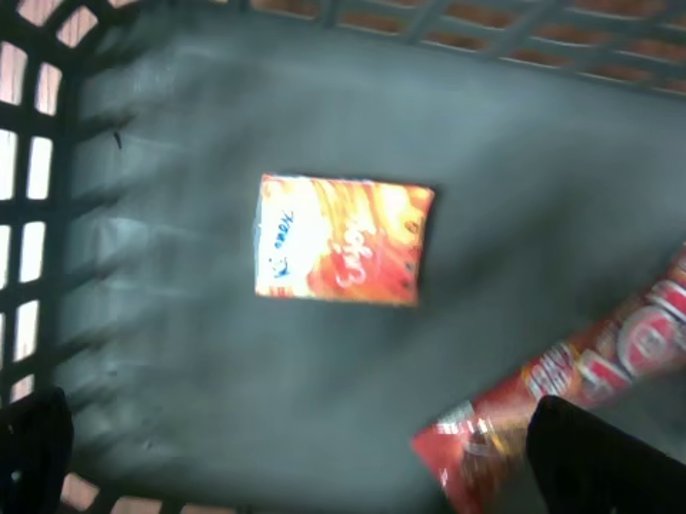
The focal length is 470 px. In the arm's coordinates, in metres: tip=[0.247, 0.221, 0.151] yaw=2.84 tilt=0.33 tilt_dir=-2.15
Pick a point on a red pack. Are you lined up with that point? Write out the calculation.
Red pack: pixel (679, 320)
Where the gripper would land: (279, 300)
Offset right in the picture ≈ 0.191 m
Offset up in the picture ≈ -0.013 m
Picture right, in the arm's axes = (cos(yaw), sin(yaw)) = (cos(2.84), sin(2.84)) = (-0.955, 0.297)
Picture up, in the arm's axes = (-sin(yaw), cos(yaw)) = (-0.297, -0.955)
Move = offset right · picture right + offset up · picture up = 0.191 · (-0.955, 0.297) + (-0.013) · (-0.297, -0.955) = (-0.179, 0.069) m
Goal = tip + move = (0.247, 0.221) + (-0.179, 0.069) = (0.068, 0.290) m
Distance to move = √((-0.179)² + 0.069²) = 0.192 m
Lined up (within 0.02 m)? 0.192 ≥ 0.02, so no
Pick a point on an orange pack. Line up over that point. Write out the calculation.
Orange pack: pixel (339, 230)
Where the gripper would land: (279, 300)
Offset right in the picture ≈ 0.025 m
Offset up in the picture ≈ 0.031 m
Picture right, in the arm's axes = (cos(yaw), sin(yaw)) = (cos(2.84), sin(2.84)) = (-0.955, 0.297)
Picture up, in the arm's axes = (-sin(yaw), cos(yaw)) = (-0.297, -0.955)
Move = offset right · picture right + offset up · picture up = 0.025 · (-0.955, 0.297) + 0.031 · (-0.297, -0.955) = (-0.033, -0.022) m
Goal = tip + move = (0.247, 0.221) + (-0.033, -0.022) = (0.214, 0.199) m
Distance to move = √((-0.033)² + (-0.022)²) = 0.040 m
Already lined up (within 0.02 m)? 0.040 ≥ 0.02, so no
